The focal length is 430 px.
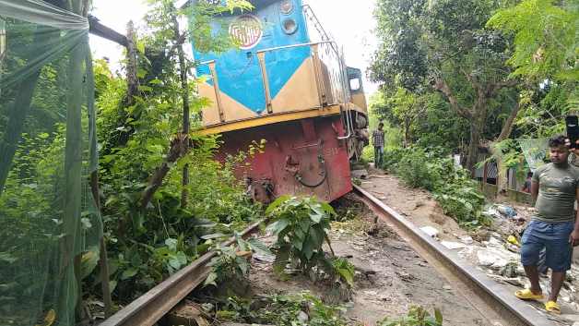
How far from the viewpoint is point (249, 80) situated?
23.4ft

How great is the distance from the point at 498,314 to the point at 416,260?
6.73 feet

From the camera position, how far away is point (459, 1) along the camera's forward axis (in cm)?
1088

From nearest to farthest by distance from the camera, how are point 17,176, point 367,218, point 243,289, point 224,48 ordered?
point 17,176, point 243,289, point 224,48, point 367,218

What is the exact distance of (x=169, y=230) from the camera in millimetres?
3791

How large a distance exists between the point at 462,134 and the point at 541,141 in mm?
7939

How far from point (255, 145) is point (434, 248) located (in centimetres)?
398

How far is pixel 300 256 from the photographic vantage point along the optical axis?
3.69 m

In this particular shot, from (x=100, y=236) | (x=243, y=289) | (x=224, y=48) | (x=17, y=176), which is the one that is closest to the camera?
(x=17, y=176)

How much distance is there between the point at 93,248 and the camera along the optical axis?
7.82 feet

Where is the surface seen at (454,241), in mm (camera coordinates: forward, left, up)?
(5516, -2129, -1008)

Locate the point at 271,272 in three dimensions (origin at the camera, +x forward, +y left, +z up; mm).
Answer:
(3811, 160, -975)

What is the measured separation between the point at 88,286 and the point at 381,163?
13059 mm

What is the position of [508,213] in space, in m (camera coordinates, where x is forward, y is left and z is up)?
(8.48, -4.33, -1.00)

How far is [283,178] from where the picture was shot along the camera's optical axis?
729cm

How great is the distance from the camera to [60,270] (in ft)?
6.61

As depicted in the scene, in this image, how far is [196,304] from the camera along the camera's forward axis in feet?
9.69

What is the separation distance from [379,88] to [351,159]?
6.75 m

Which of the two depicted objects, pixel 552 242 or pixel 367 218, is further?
pixel 367 218

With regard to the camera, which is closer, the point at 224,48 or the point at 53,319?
the point at 53,319

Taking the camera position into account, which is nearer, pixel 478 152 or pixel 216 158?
pixel 216 158

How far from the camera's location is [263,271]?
3.84 metres

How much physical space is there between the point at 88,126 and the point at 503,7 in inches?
296
